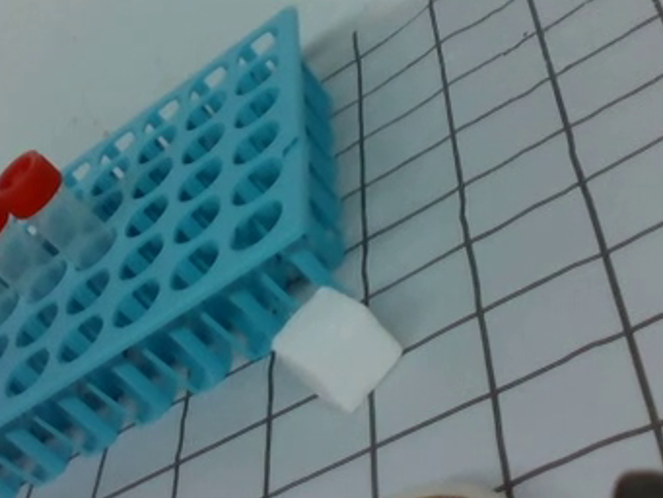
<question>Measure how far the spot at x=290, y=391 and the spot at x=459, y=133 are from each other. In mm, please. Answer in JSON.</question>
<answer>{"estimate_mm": 124}</answer>
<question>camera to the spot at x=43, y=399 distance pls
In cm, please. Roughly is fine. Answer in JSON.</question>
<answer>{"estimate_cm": 44}</answer>
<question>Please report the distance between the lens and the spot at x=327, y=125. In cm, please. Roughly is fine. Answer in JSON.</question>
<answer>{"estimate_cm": 52}</answer>
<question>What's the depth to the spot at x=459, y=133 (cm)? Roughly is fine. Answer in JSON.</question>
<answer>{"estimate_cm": 46}</answer>
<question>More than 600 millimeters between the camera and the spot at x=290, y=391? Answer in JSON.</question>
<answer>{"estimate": false}</answer>
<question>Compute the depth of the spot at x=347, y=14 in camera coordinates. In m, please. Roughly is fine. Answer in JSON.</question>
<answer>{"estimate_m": 0.57}</answer>
